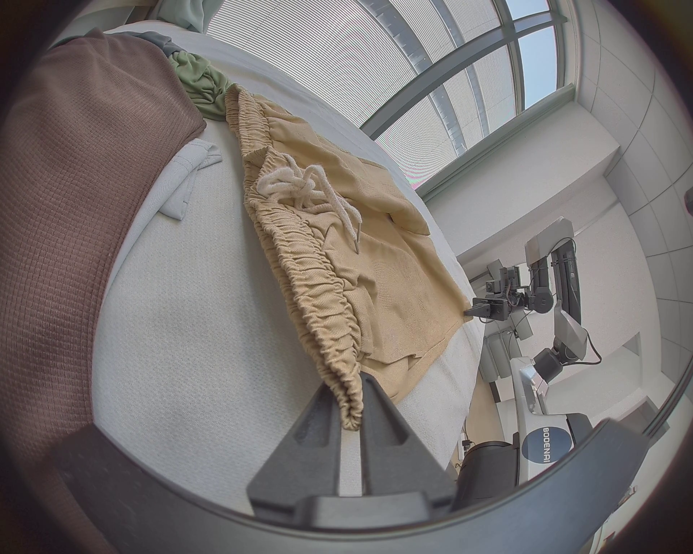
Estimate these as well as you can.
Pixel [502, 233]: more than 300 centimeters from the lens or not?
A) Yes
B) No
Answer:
B
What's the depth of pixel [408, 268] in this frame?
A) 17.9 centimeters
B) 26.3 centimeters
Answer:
B
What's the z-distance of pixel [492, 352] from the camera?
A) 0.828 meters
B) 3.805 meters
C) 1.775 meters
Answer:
C
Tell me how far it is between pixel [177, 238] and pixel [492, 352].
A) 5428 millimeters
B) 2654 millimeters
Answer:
B
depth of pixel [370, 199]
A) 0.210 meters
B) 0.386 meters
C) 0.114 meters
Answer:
A
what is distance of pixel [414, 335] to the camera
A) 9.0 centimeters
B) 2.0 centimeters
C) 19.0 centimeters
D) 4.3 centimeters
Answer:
C
